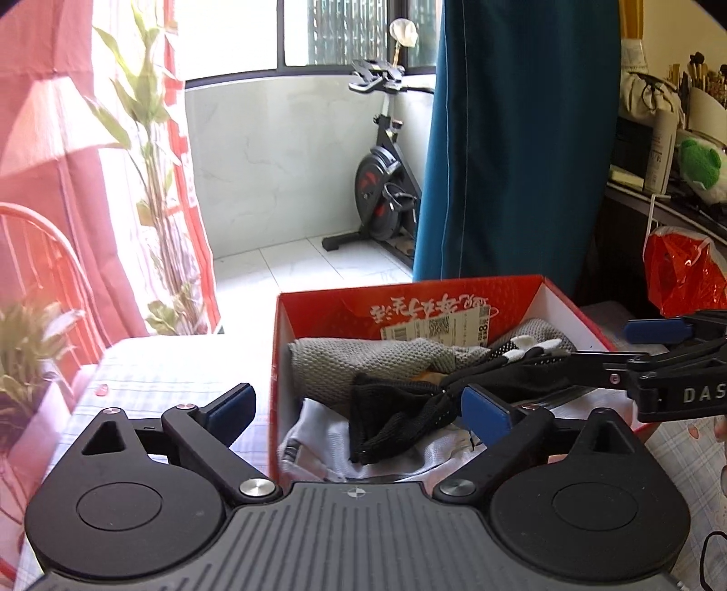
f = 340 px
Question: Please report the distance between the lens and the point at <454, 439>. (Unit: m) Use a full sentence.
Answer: The point at <454, 439> is at a depth of 0.210 m.

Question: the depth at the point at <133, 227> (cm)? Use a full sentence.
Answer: The distance between the lens and the point at <133, 227> is 53.9 cm.

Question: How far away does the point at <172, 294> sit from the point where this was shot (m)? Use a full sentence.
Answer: In camera coordinates, the point at <172, 294> has a depth of 0.713 m.

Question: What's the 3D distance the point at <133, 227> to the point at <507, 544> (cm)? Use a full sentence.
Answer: The point at <133, 227> and the point at <507, 544> are 70.0 cm apart.

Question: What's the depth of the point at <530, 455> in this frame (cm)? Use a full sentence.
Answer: The point at <530, 455> has a depth from the camera of 7.2 cm.

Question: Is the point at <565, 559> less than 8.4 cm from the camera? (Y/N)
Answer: Y

